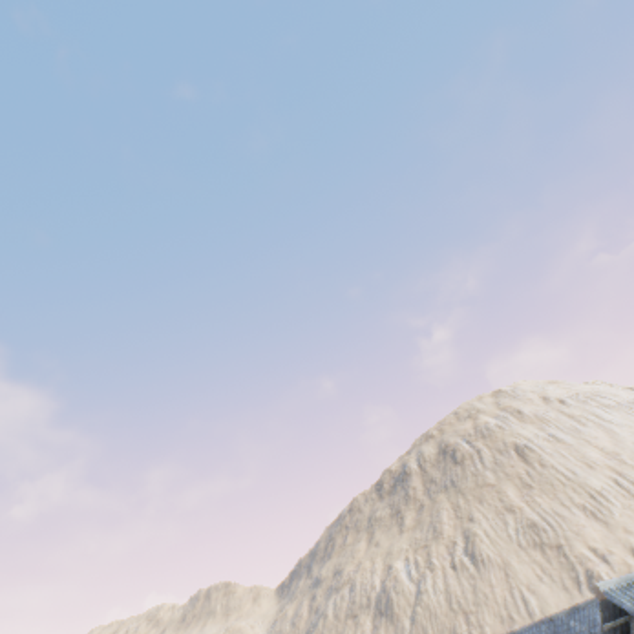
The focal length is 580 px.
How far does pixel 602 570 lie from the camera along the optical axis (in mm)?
68076

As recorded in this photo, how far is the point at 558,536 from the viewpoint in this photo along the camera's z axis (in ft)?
251

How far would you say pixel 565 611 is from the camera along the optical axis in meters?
18.7

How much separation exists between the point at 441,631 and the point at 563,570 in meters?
15.4

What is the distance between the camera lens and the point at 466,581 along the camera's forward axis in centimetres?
7667

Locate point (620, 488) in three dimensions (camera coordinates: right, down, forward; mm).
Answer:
(36467, 21803, 81196)

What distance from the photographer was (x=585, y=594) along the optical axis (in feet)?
219

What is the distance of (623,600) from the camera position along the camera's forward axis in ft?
45.8

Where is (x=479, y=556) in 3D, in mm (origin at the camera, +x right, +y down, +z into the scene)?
(19311, 30688, 79129)

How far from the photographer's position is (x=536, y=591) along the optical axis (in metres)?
70.3

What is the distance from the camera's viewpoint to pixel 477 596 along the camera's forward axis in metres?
73.5

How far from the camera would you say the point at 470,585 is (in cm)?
7576

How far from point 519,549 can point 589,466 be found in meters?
17.3

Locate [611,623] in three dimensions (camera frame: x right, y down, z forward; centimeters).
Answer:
(623, 684, 1429)
